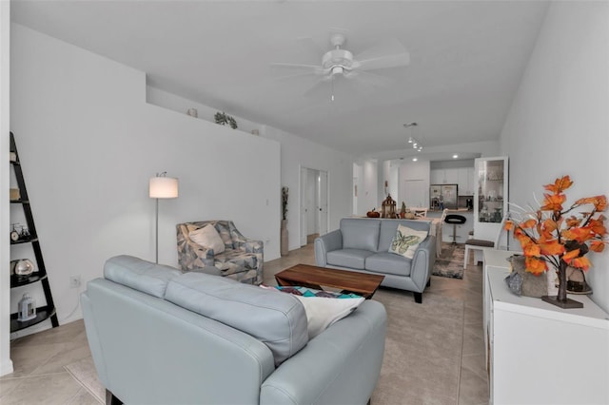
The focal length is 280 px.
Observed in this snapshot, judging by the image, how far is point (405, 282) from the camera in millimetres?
3287

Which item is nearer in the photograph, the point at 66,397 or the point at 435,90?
the point at 66,397

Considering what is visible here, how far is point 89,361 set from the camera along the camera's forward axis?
2.13 metres

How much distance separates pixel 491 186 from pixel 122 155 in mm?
5736

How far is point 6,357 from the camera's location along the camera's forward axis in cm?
198

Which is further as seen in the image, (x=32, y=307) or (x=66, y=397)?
(x=32, y=307)

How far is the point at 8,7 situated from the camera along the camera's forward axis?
2.00 metres

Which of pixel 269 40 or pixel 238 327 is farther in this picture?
pixel 269 40

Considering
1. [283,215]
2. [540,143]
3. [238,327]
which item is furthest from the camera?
[283,215]

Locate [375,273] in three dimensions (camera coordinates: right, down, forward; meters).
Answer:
(0.90, 0.90, 3.52)

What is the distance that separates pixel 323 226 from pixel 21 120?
6.41 metres

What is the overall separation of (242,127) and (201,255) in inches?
111

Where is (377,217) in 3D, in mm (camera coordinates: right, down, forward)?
(1327, 269, 5059)

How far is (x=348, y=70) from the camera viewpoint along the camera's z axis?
9.06 ft

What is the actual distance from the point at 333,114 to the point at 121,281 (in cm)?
429

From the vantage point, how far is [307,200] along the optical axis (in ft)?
24.2

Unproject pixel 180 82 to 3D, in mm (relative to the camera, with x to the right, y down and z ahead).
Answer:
(-1631, -1581, 3645)

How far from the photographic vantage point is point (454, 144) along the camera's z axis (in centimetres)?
737

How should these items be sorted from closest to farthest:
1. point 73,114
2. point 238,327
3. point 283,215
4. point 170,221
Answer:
1. point 238,327
2. point 73,114
3. point 170,221
4. point 283,215

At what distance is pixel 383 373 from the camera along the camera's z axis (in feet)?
6.45

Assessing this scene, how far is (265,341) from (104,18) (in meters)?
2.97

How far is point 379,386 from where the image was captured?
72.3 inches

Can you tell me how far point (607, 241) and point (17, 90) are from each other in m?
4.22
